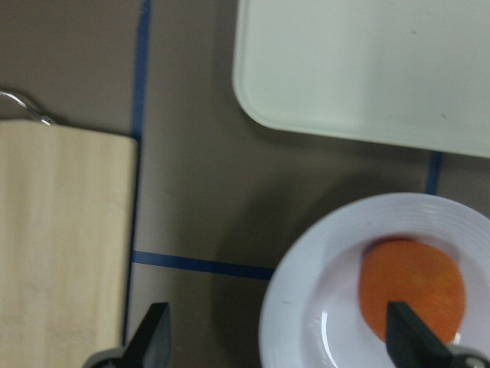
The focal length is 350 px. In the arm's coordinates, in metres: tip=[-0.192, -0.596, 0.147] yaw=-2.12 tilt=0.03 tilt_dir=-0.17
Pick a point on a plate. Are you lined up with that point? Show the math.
Plate: pixel (314, 327)
Going straight down, the gripper lands at: (263, 238)
Offset right in the image ≈ 0.040 m
Offset up in the image ≈ -0.068 m
Image right, in the arm's axes = (cos(yaw), sin(yaw)) = (cos(-2.12), sin(-2.12)) = (-0.522, -0.853)
Image up, in the arm's axes = (-sin(yaw), cos(yaw)) = (0.853, -0.522)
Move = offset right * image right + offset up * image up = 0.040 * (-0.522, -0.853) + (-0.068) * (0.853, -0.522) = (-0.079, 0.001) m
Target = tip + move = (-0.192, -0.596) + (-0.079, 0.001) = (-0.271, -0.595) m
Length of the move = sqrt((-0.079)^2 + 0.001^2) = 0.079 m
Lined up (within 0.02 m)? 0.079 >= 0.02, so no
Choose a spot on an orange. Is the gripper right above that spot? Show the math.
Orange: pixel (407, 271)
Going straight down, the gripper lands at: (263, 238)
Offset right in the image ≈ 0.104 m
Offset up in the image ≈ -0.015 m
Image right, in the arm's axes = (cos(yaw), sin(yaw)) = (cos(-2.12), sin(-2.12)) = (-0.522, -0.853)
Image up, in the arm's axes = (-sin(yaw), cos(yaw)) = (0.853, -0.522)
Move = offset right * image right + offset up * image up = 0.104 * (-0.522, -0.853) + (-0.015) * (0.853, -0.522) = (-0.067, -0.081) m
Target = tip + move = (-0.192, -0.596) + (-0.067, -0.081) = (-0.259, -0.677) m
Length of the move = sqrt((-0.067)^2 + (-0.081)^2) = 0.105 m
Lined up (within 0.02 m)? 0.105 >= 0.02, so no
